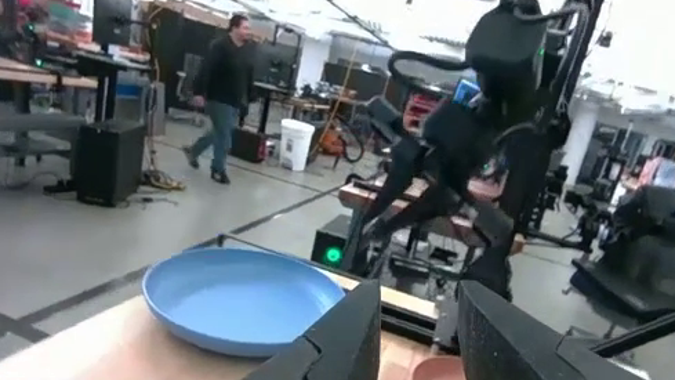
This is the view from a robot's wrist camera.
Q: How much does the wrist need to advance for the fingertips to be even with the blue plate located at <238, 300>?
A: ~299 mm
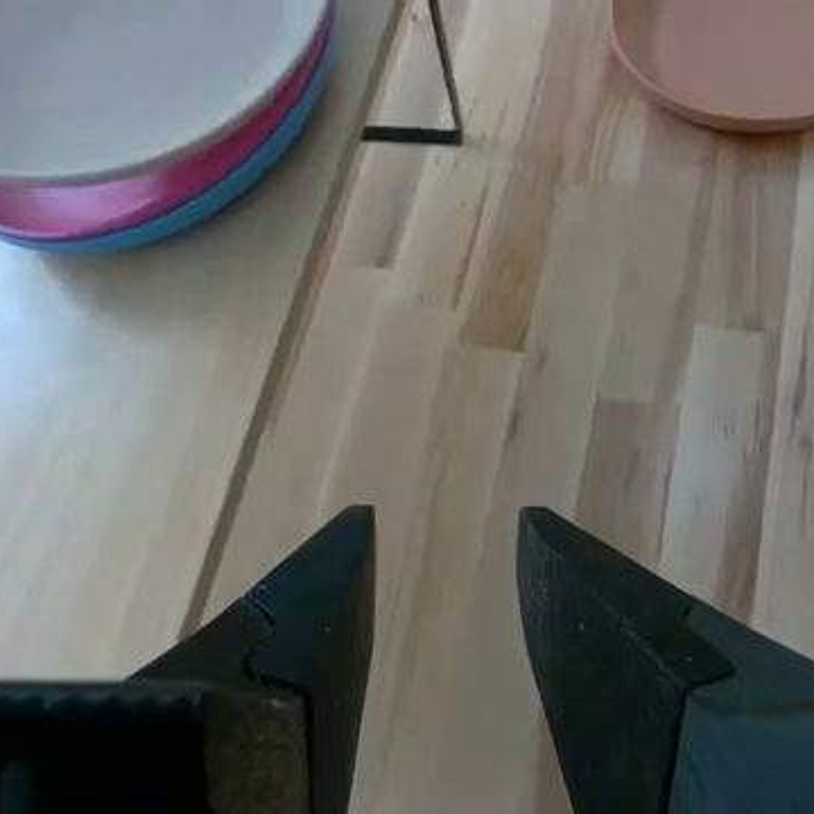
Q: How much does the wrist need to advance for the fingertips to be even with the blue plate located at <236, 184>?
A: ~206 mm
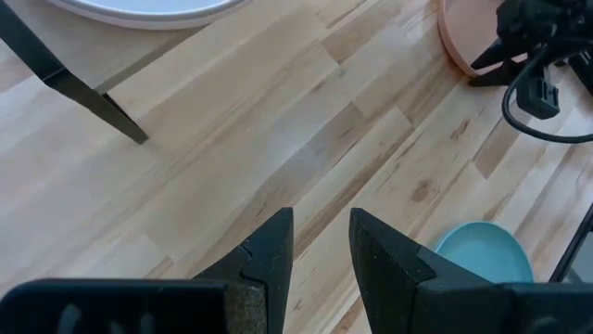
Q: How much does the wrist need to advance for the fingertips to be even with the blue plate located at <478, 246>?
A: ~261 mm
